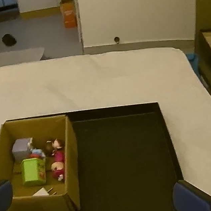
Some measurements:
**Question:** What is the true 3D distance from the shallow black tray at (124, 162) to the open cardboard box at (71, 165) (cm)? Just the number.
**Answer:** 13.2

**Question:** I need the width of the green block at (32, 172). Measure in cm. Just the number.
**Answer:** 5.0

